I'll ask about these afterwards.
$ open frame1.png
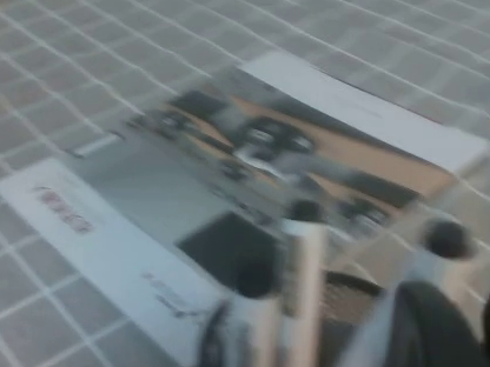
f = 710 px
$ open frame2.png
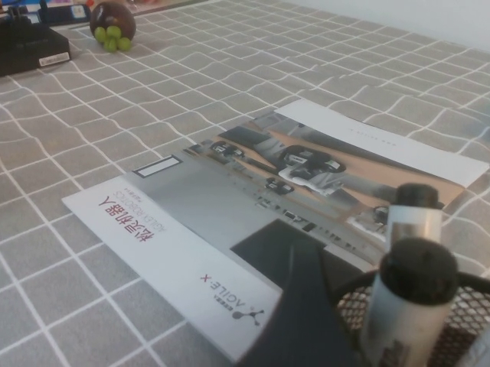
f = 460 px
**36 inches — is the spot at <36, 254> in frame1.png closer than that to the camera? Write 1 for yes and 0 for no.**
1

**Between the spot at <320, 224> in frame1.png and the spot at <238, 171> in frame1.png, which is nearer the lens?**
the spot at <320, 224> in frame1.png

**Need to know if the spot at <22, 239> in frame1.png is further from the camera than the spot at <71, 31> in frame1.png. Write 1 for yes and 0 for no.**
0

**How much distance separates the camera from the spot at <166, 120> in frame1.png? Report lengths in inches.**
22.0 inches

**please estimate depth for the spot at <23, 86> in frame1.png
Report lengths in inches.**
23.5 inches

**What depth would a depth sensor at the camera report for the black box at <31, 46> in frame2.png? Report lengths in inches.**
23.8 inches

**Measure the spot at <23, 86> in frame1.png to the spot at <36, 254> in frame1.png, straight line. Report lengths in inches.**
8.4 inches

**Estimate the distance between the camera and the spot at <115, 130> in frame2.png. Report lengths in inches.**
18.5 inches

